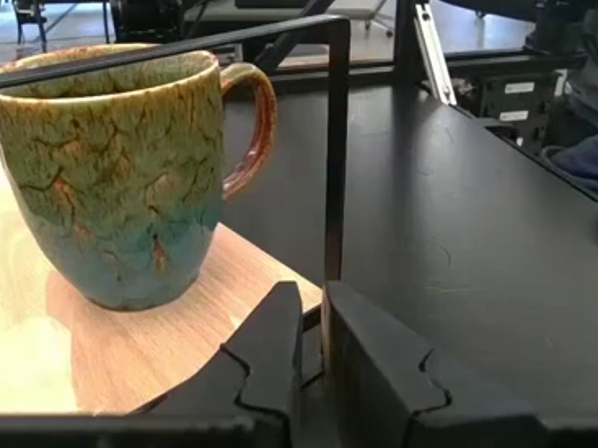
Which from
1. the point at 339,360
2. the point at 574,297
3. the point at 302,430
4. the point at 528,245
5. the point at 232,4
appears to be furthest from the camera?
the point at 232,4

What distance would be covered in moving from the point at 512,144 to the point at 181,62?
0.422 metres

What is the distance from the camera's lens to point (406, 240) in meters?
0.416

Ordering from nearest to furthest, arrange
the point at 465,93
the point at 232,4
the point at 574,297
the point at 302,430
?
the point at 302,430 → the point at 574,297 → the point at 465,93 → the point at 232,4

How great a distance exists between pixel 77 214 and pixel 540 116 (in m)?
0.821

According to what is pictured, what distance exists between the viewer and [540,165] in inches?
20.91

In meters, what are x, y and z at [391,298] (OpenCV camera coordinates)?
(0.060, 0.049, 0.354)

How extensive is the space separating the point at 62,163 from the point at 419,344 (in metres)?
0.170

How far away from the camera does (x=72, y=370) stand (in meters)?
0.230

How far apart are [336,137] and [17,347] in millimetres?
179

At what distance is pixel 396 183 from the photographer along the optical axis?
0.501 m

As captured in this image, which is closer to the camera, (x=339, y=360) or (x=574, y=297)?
(x=339, y=360)

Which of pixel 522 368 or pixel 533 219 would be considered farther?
pixel 533 219

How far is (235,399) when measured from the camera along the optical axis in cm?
6.0

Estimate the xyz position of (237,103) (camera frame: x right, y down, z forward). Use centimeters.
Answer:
(-8.4, -16.2, 70.3)

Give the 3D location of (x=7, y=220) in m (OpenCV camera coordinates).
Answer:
(-0.201, -0.002, 0.349)

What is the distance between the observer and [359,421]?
8.1cm

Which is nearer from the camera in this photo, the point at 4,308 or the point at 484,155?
the point at 4,308

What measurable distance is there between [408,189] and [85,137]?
0.346 metres

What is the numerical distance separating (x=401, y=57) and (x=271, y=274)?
56.3cm

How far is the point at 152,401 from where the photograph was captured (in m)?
0.217

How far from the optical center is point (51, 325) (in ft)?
0.840

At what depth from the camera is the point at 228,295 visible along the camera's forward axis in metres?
0.275
